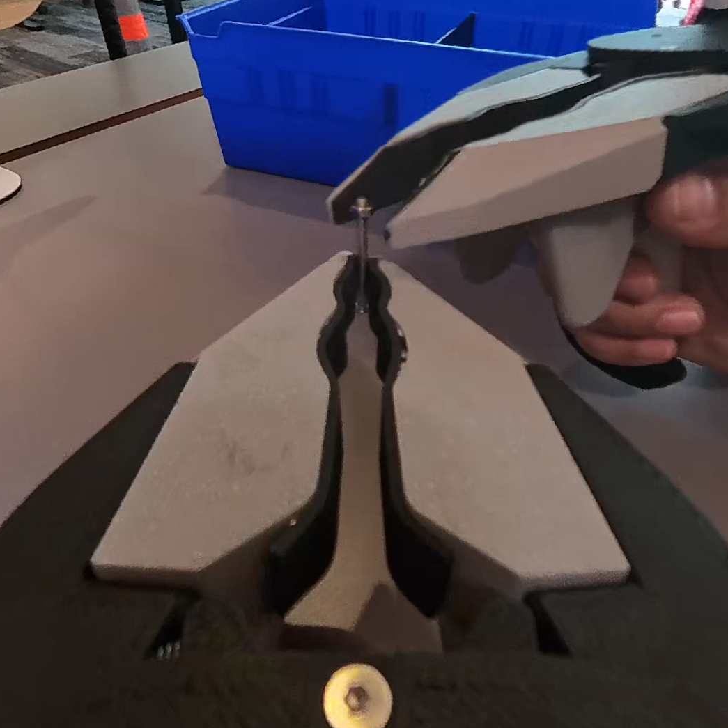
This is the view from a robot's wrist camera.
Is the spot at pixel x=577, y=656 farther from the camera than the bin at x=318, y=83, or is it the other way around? bin at x=318, y=83
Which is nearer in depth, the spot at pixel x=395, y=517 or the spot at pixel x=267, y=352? spot at pixel x=395, y=517
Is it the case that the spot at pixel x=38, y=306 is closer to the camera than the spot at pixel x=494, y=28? Yes.
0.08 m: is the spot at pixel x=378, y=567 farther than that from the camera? Yes.
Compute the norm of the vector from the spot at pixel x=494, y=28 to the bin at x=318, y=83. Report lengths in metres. 0.208
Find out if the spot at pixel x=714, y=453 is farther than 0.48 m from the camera No.
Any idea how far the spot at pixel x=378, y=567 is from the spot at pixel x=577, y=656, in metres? 0.138
